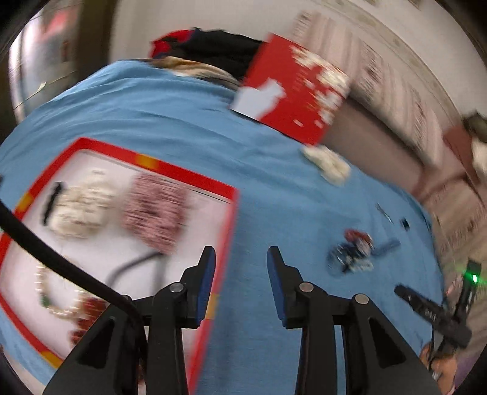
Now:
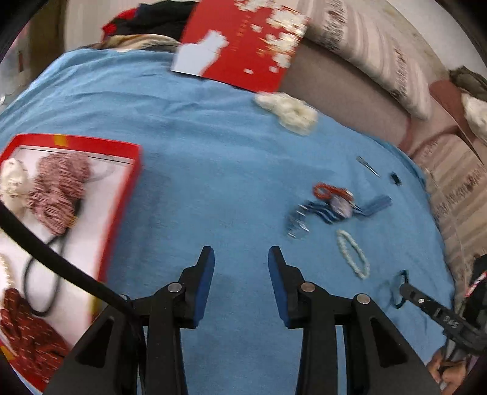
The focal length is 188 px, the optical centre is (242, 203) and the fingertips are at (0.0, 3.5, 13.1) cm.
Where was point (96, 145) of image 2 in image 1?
[193, 178]
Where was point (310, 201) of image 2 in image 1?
[342, 243]
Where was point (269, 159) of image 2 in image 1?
[315, 207]
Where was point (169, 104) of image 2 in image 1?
[237, 146]
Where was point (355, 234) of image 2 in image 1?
[371, 270]
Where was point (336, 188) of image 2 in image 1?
[361, 232]
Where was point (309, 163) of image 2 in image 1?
[342, 212]
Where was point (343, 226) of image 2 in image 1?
[363, 263]
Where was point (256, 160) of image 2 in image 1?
[306, 208]
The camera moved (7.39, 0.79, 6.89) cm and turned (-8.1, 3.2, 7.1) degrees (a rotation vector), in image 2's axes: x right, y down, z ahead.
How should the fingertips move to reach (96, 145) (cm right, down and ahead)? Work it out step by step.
Match in image 1: (193, 178)
Lens distortion: too large to triangulate
Depth by eye ≈ 14.9 cm
Right of the camera ≈ -15.6 cm
Down from the camera ≈ -6.3 cm
Offset = (right, down, depth) - fingertips = (-15.6, -6.3, 14.9) - (0.0, 3.5, 13.1) = (-15.6, -9.8, 1.8) cm
Between the fingers? no
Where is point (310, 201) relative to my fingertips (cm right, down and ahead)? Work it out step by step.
Match in image 1: (342, 243)
Lens distortion: too large to triangulate
Depth by eye ≈ 23.1 cm
Right of the camera ≈ 8.7 cm
Down from the camera ≈ -0.3 cm
Offset = (right, down, depth) - fingertips = (8.7, -0.3, 23.1) - (0.0, 3.5, 13.1) = (8.7, -3.8, 10.0) cm
Between the fingers? no
